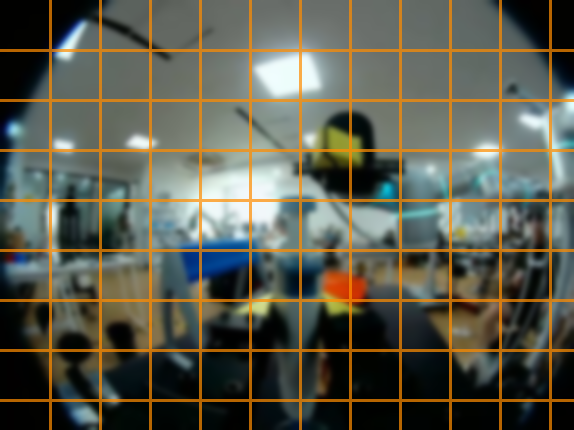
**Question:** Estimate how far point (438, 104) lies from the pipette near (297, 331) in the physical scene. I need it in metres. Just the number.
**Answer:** 3.0

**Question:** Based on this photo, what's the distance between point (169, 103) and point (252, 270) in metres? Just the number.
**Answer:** 2.4

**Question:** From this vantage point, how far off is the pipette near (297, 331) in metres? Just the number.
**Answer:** 0.1

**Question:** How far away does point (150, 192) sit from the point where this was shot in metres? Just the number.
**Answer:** 3.6

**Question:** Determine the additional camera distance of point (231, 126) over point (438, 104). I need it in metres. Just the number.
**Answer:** 1.0

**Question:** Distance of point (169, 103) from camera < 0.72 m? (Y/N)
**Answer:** N.

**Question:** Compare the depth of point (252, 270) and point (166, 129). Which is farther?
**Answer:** point (166, 129)

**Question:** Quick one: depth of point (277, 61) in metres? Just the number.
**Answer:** 1.3

